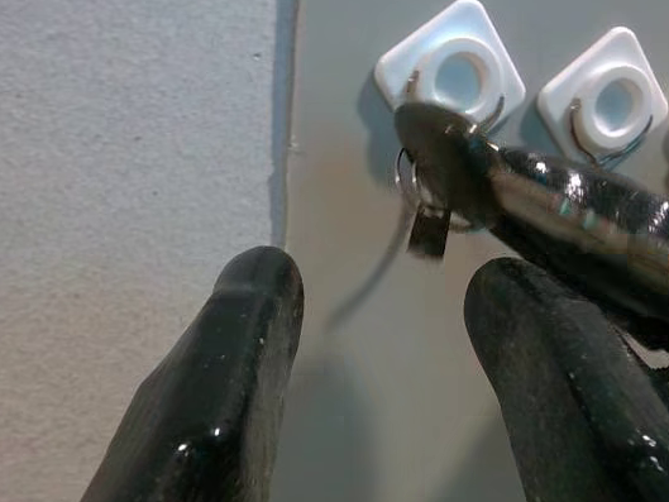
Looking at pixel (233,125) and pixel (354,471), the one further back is pixel (354,471).
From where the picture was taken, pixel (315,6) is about 16 centimeters away.
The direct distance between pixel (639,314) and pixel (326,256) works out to 10 centimeters.
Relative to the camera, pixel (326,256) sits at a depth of 18 centimeters.
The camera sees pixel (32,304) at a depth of 17 centimeters.
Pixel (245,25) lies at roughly 16 centimeters from the camera.
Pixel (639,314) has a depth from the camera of 10 centimeters.
